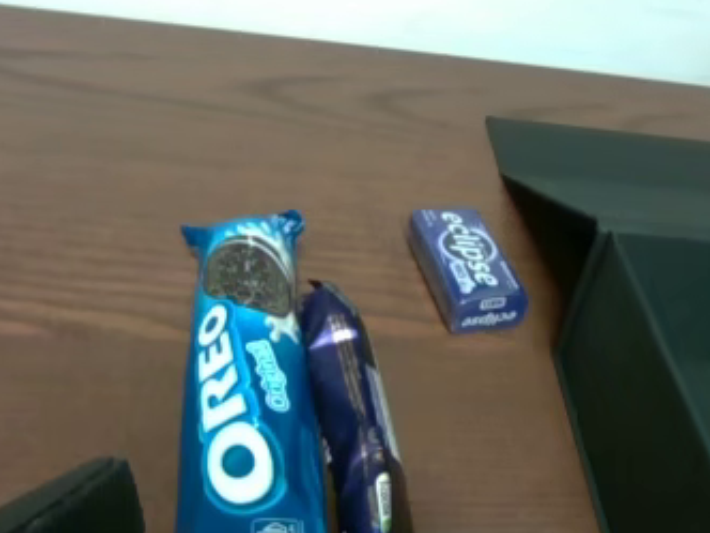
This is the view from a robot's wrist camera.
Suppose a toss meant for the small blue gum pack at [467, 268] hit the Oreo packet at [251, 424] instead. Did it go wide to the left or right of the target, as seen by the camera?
left
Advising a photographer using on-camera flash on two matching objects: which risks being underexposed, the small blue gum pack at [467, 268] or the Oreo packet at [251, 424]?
the small blue gum pack
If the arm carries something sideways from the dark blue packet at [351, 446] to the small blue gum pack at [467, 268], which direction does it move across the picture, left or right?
right
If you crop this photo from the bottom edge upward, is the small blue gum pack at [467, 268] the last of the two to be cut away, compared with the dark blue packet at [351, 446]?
yes
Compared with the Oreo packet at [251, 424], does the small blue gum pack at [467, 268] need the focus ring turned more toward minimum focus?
no
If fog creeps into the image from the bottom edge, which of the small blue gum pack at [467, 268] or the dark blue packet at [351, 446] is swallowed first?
the dark blue packet
